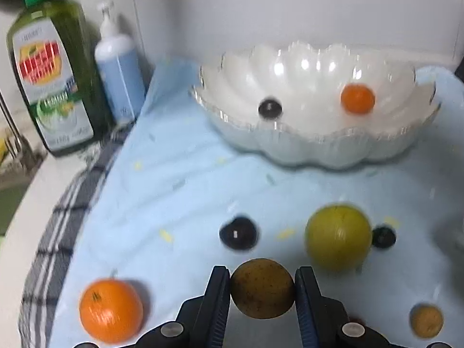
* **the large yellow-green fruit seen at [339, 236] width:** 1.8 inches.
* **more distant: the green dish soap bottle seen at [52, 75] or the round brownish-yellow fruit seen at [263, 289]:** The green dish soap bottle.
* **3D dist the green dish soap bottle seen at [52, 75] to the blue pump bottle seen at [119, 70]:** 3.7 inches.
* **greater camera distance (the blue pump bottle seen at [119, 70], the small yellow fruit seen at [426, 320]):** The blue pump bottle.
